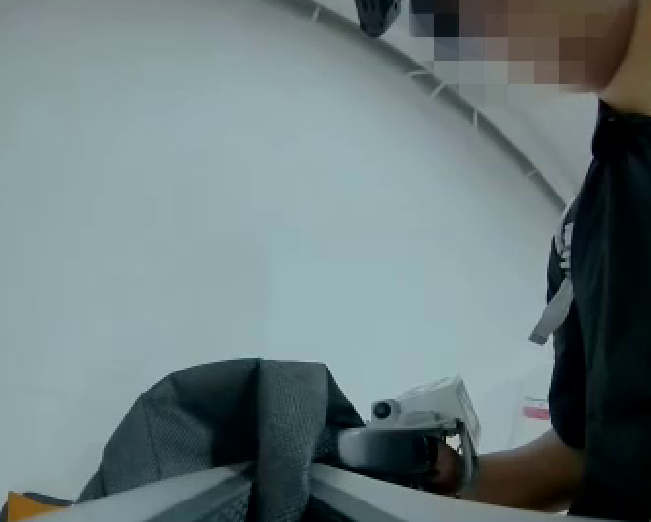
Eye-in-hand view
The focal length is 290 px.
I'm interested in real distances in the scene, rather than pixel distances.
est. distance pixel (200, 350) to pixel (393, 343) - 65.1 cm
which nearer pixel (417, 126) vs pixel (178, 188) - Pixel (178, 188)
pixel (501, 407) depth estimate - 127.4 cm
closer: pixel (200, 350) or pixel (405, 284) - Pixel (200, 350)
